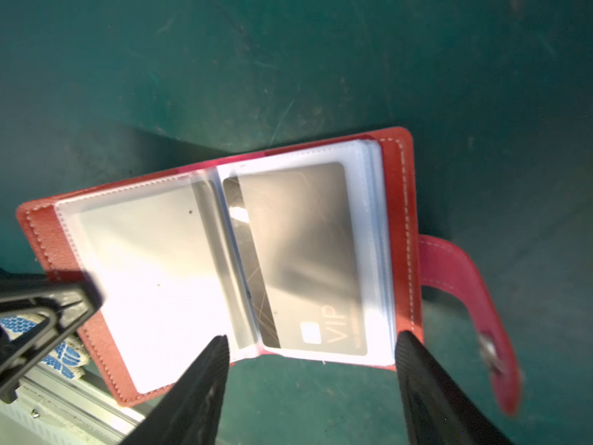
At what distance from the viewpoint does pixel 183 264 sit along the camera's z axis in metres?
0.11

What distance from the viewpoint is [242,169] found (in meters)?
0.10

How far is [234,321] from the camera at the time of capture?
0.12 metres

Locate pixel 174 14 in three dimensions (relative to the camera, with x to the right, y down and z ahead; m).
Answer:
(-0.050, -0.080, 0.101)

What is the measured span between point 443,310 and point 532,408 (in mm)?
57

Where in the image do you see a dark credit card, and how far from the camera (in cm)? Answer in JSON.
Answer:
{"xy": [303, 251], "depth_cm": 10.3}

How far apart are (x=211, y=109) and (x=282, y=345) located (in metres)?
0.11

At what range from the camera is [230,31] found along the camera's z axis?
9.7 centimetres

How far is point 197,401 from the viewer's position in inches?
2.97

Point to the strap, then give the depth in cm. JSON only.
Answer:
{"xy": [458, 277], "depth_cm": 9.7}

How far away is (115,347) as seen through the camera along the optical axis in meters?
0.12

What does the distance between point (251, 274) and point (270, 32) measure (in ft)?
0.30

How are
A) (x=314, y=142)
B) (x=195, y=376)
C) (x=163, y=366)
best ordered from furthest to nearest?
(x=163, y=366) > (x=314, y=142) > (x=195, y=376)

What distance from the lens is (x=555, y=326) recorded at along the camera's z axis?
0.10m

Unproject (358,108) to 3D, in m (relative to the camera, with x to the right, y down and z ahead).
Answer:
(0.024, -0.040, 0.092)

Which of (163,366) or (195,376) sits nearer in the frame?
(195,376)

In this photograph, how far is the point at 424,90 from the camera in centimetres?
8.4

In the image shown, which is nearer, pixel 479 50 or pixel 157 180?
pixel 479 50

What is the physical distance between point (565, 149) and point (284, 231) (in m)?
0.10
